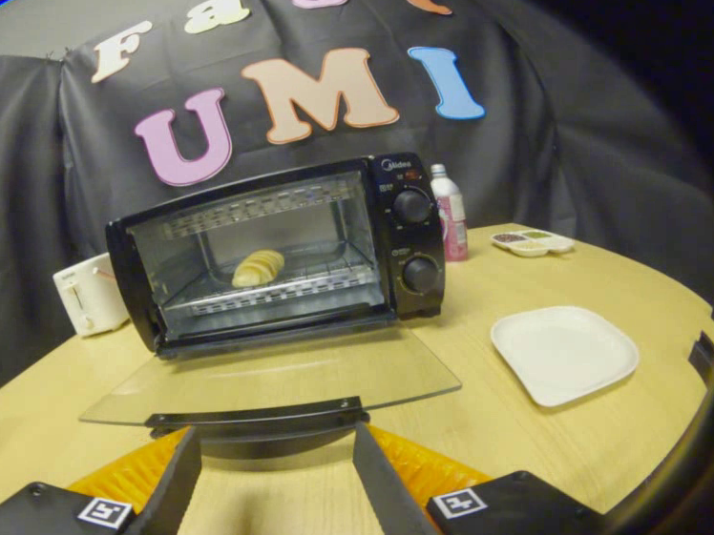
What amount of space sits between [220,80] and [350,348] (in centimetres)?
85.7

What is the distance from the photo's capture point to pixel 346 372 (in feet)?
0.904

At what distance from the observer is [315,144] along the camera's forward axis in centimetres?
74.2

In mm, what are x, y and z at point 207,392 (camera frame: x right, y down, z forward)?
(-140, 138, 254)

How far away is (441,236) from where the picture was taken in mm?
320

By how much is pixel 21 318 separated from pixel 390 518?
0.999 m

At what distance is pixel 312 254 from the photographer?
514 mm

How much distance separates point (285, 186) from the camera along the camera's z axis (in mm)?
294

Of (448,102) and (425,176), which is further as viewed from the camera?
(448,102)

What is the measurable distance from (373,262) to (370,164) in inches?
4.79

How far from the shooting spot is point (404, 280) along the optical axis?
0.327 metres

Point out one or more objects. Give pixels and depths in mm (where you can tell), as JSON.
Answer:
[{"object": "small divided dish", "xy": [532, 241], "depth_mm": 572}, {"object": "pink bottle", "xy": [450, 213], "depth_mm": 540}, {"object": "wooden table", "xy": [613, 449]}, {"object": "white appliance", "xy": [90, 295], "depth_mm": 422}, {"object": "empty white plate", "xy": [563, 353]}, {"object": "black toaster oven", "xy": [283, 249]}]

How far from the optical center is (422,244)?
31.8 centimetres

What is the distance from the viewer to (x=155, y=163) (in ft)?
2.320

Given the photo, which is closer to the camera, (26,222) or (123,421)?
(123,421)

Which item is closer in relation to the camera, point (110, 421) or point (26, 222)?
point (110, 421)

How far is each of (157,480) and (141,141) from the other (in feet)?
3.176

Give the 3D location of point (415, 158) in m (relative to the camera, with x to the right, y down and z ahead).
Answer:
(0.065, -0.125, 0.297)
